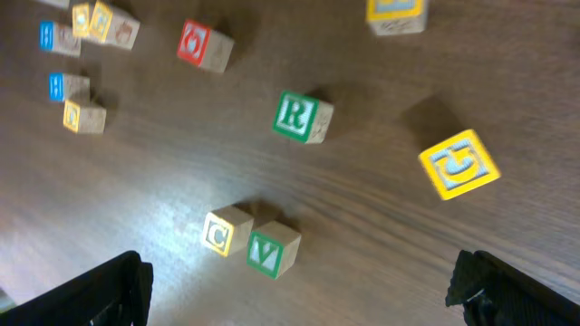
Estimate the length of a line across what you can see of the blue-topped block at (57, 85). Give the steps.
Real size: about 3.1 cm
Opposite edges: (57, 73), (57, 100)
Apparent size = 100 - 73 = 27 px
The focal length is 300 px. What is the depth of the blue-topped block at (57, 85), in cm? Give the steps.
Distance from the camera = focal length * real size / apparent size = 300 * 3.1 / 27 = 34.4 cm
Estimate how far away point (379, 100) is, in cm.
20.7
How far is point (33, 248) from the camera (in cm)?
47.2
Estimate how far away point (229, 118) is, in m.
0.268
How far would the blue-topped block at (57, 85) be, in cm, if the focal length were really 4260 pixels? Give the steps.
Distance from the camera = focal length * real size / apparent size = 4260 * 3.1 / 27 = 489.1 cm
